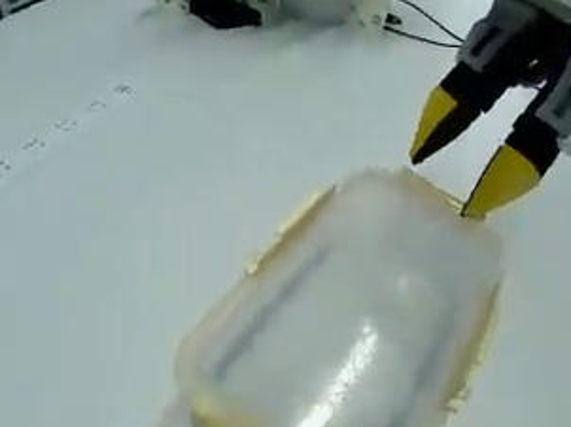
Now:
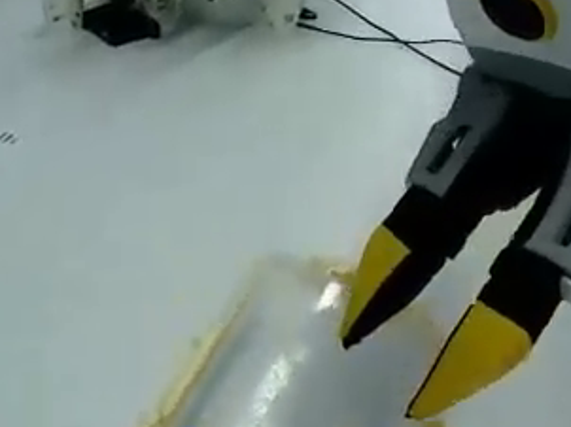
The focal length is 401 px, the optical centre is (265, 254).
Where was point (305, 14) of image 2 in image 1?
[391, 19]
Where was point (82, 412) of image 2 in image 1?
[173, 297]
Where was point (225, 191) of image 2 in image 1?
[317, 147]
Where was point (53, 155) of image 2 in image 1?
[166, 106]
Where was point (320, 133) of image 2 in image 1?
[400, 114]
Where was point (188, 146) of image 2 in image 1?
[286, 111]
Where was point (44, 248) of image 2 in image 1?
[155, 172]
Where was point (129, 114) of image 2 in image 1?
[234, 82]
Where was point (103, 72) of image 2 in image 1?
[205, 52]
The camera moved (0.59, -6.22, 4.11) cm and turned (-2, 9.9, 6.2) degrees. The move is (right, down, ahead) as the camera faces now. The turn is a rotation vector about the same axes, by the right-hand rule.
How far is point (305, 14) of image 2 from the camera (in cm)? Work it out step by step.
In image 1: (391, 19)
Lens distortion: too large to triangulate
Depth ≈ 58.2 cm
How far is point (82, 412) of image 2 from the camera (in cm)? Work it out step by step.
In image 1: (173, 297)
Lens distortion: too large to triangulate
Depth ≈ 19.9 cm
